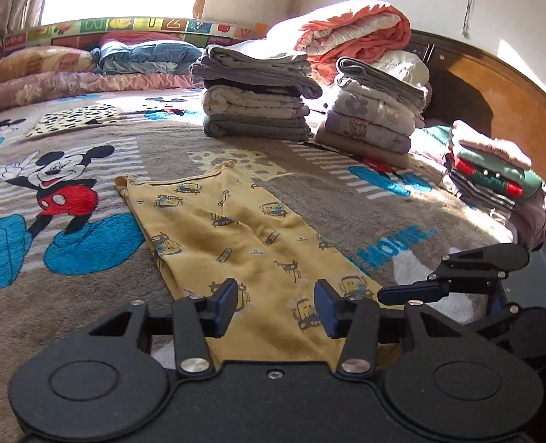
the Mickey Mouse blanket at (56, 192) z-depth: 0.262 metres
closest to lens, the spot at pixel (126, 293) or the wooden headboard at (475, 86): the spot at pixel (126, 293)
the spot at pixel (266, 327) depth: 0.182 metres
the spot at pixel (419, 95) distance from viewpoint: 0.541 metres
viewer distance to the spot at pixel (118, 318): 0.074 metres
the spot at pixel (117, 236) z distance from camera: 0.229 metres
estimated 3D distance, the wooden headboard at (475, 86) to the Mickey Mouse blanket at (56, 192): 1.359 metres
